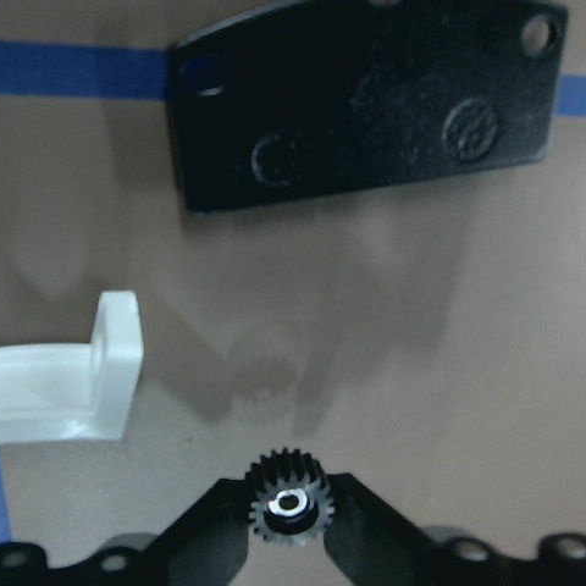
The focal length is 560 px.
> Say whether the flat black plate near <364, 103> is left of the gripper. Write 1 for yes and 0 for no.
0
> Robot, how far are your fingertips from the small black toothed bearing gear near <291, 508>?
~0.7 in
